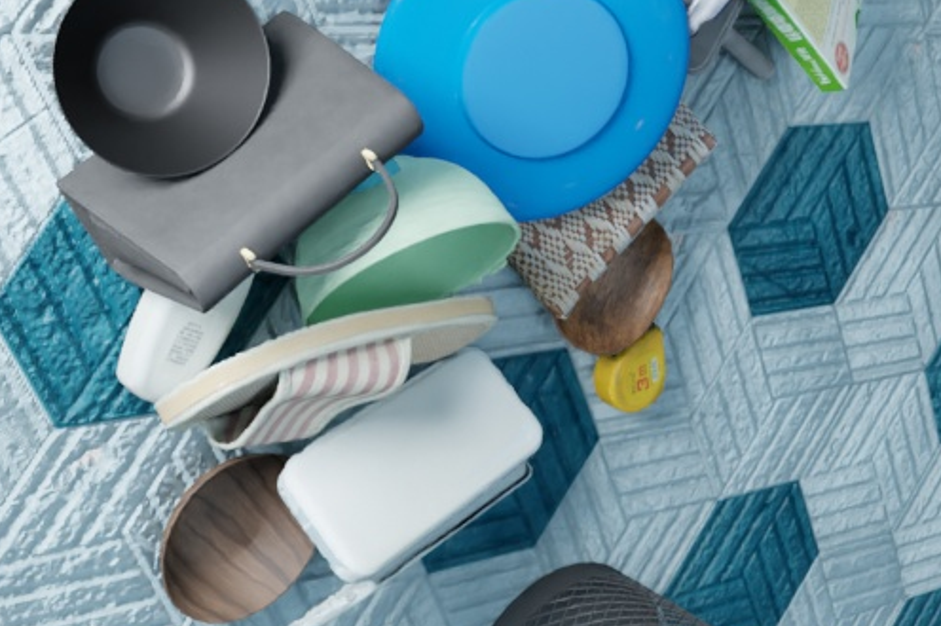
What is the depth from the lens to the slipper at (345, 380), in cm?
111.5
